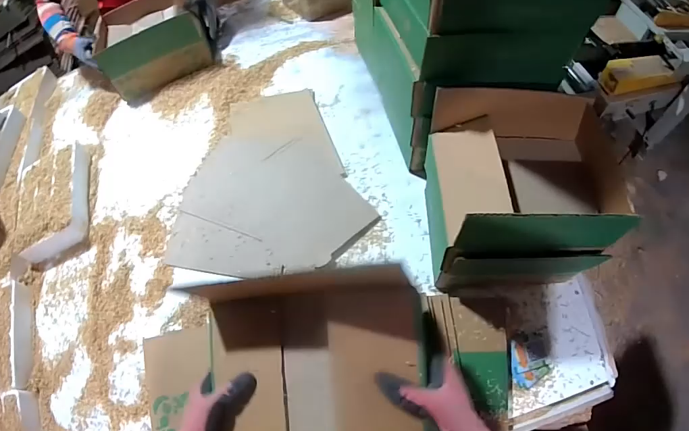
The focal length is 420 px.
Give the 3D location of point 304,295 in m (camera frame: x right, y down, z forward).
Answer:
(-0.044, 0.086, 0.442)

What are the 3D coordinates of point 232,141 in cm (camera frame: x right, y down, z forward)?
(-22.5, -15.7, 82.1)

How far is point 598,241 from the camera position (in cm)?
48.0

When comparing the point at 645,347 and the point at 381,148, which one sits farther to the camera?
the point at 645,347

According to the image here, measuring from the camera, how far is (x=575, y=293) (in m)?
0.665

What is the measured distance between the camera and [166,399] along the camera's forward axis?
0.555m

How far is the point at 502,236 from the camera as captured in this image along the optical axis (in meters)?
0.503

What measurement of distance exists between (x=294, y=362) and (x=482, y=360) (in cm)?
32.8

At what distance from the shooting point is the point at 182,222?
76.4cm

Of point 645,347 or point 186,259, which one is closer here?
point 186,259

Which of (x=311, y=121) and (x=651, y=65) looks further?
(x=651, y=65)

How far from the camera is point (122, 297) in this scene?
0.707 meters

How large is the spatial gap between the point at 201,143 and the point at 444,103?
526 mm

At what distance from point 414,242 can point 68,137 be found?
0.920m

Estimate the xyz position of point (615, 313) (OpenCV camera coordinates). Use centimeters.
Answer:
(106.5, 32.9, 133.7)

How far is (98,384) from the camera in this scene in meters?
0.637

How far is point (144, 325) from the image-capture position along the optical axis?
68.1 centimetres

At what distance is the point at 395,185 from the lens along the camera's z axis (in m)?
0.774

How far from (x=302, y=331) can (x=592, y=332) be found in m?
0.535

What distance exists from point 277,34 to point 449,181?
677 millimetres

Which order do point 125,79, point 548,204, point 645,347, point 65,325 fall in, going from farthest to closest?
point 645,347 → point 125,79 → point 65,325 → point 548,204

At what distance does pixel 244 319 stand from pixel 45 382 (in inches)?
22.51

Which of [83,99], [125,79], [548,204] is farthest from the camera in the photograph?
[83,99]
